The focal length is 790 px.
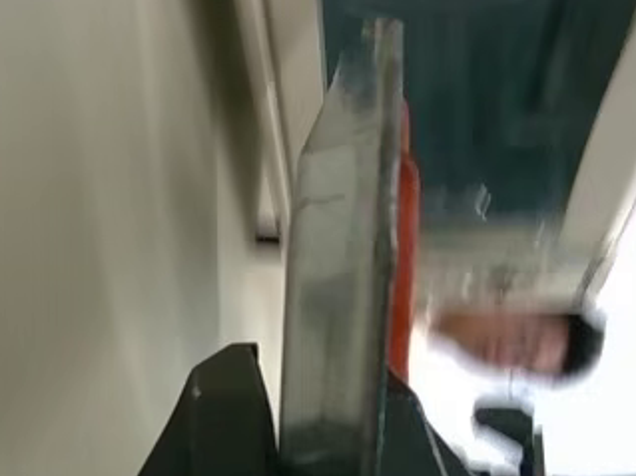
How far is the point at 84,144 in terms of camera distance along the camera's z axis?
17.2 centimetres

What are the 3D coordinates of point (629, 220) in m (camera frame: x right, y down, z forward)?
(0.145, -0.008, 0.396)

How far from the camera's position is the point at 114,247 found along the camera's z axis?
18.9 cm

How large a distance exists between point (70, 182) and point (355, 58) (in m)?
0.102

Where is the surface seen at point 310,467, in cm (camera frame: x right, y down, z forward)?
(-0.1, 1.9, 6.4)

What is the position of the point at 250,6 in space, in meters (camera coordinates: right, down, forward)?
(-0.024, -0.079, 0.277)

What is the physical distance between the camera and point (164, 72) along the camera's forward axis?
22.9 centimetres

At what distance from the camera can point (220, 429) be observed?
0.230 feet

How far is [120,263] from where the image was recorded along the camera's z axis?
194mm

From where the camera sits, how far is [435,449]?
0.072 meters

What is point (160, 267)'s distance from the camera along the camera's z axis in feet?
0.744

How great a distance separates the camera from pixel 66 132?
0.538 feet

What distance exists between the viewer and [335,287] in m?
0.064
